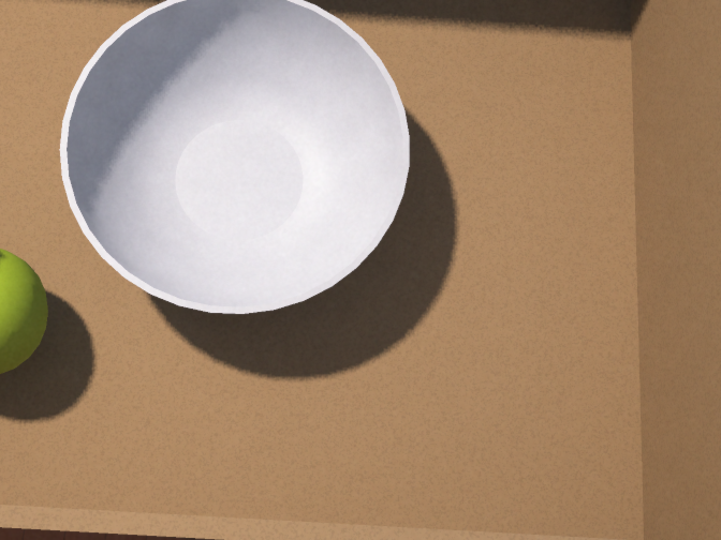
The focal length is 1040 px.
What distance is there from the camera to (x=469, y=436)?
0.490 metres

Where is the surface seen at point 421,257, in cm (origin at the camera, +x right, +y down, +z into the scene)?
(3.0, -0.6, 51.1)

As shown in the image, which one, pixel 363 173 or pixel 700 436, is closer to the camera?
pixel 700 436

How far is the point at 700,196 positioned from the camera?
44.5 cm

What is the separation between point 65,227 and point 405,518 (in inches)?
8.38

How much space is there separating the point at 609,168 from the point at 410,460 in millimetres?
180

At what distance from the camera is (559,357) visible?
0.504 metres

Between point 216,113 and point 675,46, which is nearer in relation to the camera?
point 675,46

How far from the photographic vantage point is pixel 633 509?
1.602 ft

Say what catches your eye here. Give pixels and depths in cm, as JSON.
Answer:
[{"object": "bowl", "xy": [234, 152], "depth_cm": 51.2}]

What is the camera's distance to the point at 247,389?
48.7cm

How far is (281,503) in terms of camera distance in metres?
0.475

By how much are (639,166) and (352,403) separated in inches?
7.33

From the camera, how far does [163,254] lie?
1.592ft

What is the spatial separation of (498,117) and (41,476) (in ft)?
0.931

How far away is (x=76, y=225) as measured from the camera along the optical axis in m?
0.500

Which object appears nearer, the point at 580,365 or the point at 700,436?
the point at 700,436

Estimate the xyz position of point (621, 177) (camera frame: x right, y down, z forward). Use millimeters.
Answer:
(132, -47, 530)
